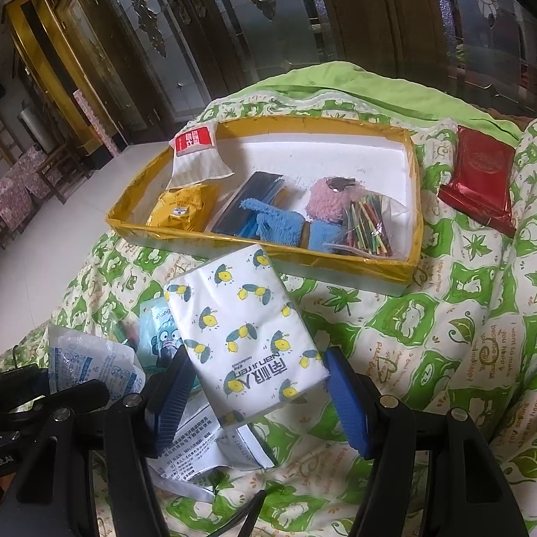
Of the green-and-white patterned quilt seen at (478, 279) and the red packet seen at (467, 193), the lower depth value goes to the green-and-white patterned quilt.
Of the white printed sachet seen at (254, 355) and the yellow packet seen at (184, 208), the lower depth value goes to the white printed sachet.
The white printed sachet seen at (254, 355) measures 5.2 centimetres across.
